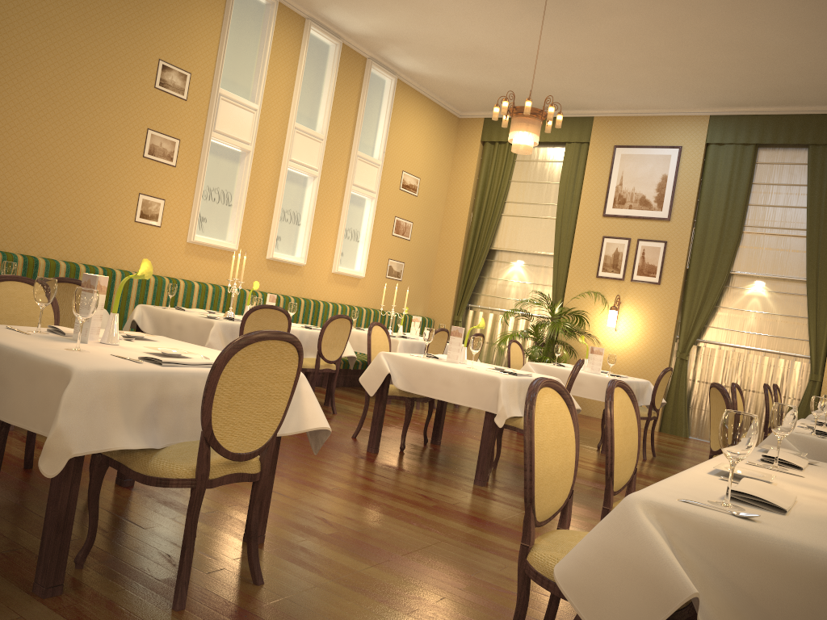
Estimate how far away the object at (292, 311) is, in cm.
684.7
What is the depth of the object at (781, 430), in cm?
254.9
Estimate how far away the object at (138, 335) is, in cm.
336.5
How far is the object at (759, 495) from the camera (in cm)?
188.2
